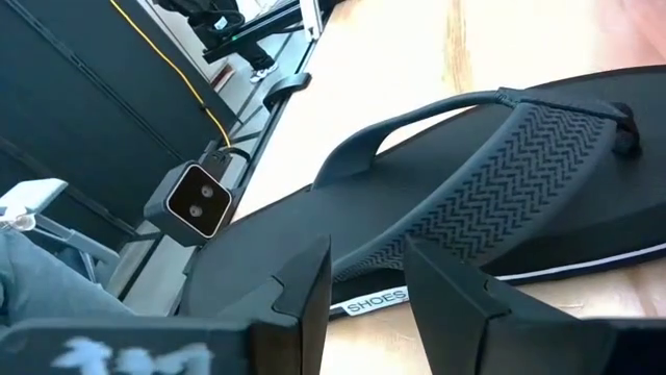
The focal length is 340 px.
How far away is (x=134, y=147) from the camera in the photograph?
6.427 feet

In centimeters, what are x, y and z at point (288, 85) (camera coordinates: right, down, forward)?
(-5.0, -11.3, 36.7)

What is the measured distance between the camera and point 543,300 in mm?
132

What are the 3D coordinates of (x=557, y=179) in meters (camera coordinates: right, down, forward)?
(0.073, -0.003, 0.109)

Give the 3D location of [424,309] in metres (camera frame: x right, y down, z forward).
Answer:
(0.023, 0.031, 0.087)

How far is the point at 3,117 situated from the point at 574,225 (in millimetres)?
2175

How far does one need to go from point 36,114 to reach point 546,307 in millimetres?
2196

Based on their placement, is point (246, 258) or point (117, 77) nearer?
point (246, 258)

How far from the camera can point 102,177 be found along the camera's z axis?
1840mm

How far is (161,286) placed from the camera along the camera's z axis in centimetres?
157.4

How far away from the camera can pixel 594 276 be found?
0.129 m

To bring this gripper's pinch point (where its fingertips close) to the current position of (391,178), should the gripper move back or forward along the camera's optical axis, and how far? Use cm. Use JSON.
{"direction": "forward", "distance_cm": 8.2}

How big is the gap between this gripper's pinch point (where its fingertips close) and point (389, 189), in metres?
0.083

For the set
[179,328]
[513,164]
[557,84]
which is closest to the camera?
[179,328]

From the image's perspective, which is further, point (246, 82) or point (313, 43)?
point (246, 82)

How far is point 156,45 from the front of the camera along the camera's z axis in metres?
2.055

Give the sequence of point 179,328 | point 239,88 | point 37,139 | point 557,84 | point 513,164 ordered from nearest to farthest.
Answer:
point 179,328 → point 513,164 → point 557,84 → point 37,139 → point 239,88

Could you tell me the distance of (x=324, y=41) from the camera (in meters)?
0.435

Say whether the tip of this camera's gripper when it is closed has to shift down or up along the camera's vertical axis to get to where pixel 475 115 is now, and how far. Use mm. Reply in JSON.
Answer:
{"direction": "up", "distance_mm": 62}

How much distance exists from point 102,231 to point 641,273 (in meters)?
2.231

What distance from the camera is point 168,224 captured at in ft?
0.740

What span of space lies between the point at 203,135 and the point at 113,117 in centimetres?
53.0

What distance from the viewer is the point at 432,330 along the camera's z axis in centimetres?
8.2

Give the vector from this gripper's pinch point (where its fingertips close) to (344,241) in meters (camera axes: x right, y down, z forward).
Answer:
(-0.005, 0.009, 0.067)

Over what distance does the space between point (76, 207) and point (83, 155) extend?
27.8cm

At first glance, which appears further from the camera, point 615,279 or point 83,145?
point 83,145

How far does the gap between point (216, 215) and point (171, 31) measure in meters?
2.486
